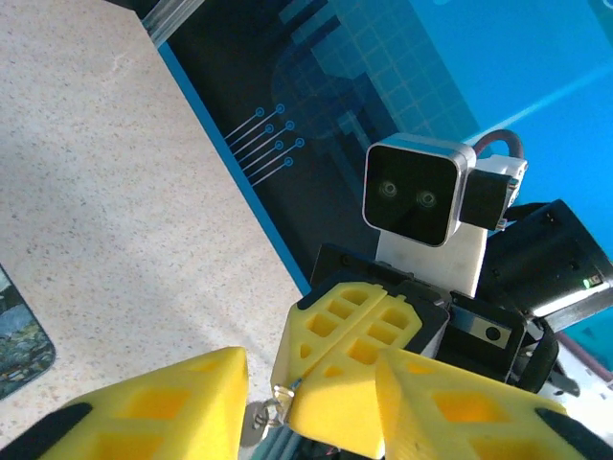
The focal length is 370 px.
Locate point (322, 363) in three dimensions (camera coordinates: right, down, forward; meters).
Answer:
(0.005, 0.043, 0.121)

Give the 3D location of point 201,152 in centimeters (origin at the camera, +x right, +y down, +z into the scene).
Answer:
(-18.5, -13.5, 65.7)

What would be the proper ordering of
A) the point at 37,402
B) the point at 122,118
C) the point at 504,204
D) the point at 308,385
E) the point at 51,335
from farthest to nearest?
1. the point at 122,118
2. the point at 51,335
3. the point at 37,402
4. the point at 504,204
5. the point at 308,385

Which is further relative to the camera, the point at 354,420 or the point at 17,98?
the point at 17,98

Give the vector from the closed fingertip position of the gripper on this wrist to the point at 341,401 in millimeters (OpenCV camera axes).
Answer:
(10, 19, 21)

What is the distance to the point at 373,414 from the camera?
11.7cm

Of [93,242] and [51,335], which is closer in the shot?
[51,335]

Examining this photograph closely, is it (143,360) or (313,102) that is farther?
(313,102)

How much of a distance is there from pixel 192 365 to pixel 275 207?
2.249ft

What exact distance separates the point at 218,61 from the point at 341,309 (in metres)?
0.70

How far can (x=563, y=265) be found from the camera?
19.8 cm

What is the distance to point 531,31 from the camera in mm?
542

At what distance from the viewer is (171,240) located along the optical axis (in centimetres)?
50.4

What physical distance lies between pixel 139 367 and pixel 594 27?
728 mm

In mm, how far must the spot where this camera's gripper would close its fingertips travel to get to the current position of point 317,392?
25

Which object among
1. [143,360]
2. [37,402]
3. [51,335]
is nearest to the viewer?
[37,402]

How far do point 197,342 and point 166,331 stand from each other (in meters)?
0.05

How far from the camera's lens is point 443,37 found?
0.58m

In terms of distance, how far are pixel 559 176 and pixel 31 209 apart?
0.70m

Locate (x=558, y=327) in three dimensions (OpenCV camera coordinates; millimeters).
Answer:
(155, 60, 226)

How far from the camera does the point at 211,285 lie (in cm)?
52.4

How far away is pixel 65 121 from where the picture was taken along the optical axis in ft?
1.47

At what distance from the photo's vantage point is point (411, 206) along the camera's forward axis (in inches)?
6.47

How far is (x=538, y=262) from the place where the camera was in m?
0.20

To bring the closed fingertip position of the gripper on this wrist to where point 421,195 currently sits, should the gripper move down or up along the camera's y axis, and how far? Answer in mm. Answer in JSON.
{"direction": "up", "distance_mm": 49}

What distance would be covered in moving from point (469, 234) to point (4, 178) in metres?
0.42

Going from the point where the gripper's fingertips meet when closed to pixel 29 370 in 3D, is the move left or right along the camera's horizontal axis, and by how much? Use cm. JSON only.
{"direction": "left", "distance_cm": 18.3}
